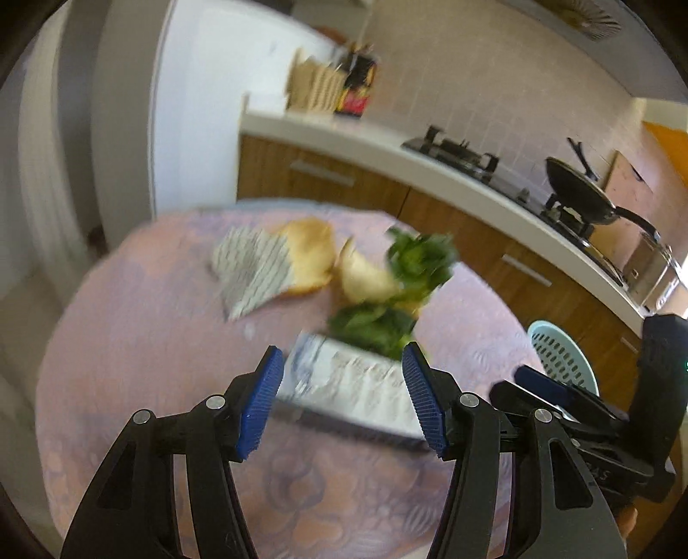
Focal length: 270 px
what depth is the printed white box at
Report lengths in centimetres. approximately 15.8 cm
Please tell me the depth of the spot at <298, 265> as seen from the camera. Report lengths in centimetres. approximately 26.0 cm
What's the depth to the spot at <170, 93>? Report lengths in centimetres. approximately 26.3 cm
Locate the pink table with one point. <142, 353>
